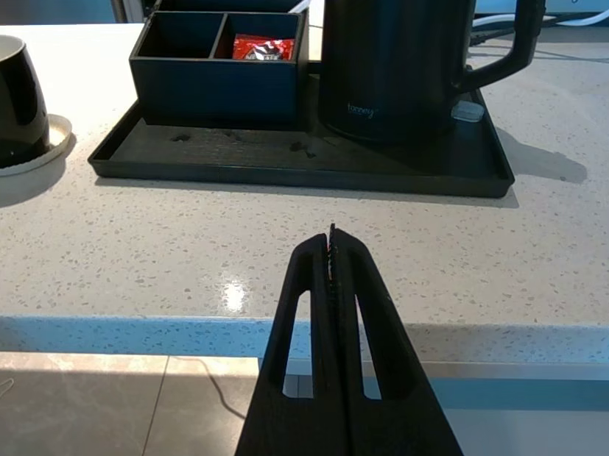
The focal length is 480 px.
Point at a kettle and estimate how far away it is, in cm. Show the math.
Location: (398, 78)
Edge pixels: (321, 71), (516, 71)
Span in pixels = 516 - 321 = 195 px
Physical span ≈ 16.6 cm
Distance from the camera = focal length * physical span / span in pixels = 480 * 16.6 / 195 = 40.9 cm
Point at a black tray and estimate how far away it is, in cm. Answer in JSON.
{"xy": [453, 166], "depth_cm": 39.7}
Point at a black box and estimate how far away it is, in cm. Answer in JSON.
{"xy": [198, 87], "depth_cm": 46.1}
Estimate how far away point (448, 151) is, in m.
0.41
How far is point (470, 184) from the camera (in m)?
0.36
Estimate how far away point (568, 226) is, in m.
0.34
